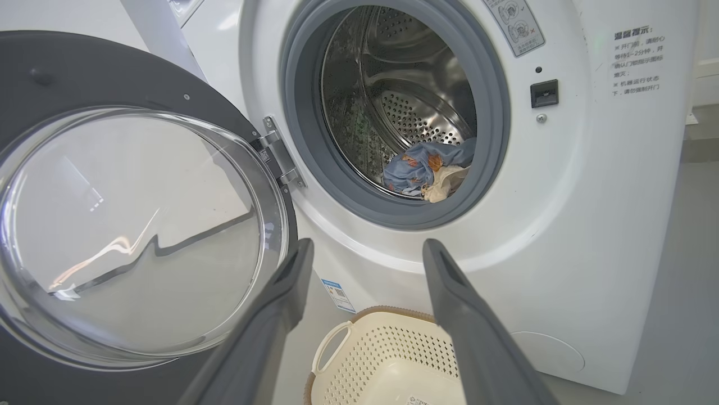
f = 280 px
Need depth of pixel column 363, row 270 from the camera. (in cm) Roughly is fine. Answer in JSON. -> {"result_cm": 52}
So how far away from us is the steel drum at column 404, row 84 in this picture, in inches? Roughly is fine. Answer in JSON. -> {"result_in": 24}
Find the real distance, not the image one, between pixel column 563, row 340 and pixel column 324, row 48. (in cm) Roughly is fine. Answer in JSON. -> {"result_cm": 51}
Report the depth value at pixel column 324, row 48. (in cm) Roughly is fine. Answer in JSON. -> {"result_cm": 39}
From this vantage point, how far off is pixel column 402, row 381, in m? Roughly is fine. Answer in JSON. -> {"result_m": 0.51}
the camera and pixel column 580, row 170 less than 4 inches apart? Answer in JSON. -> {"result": false}
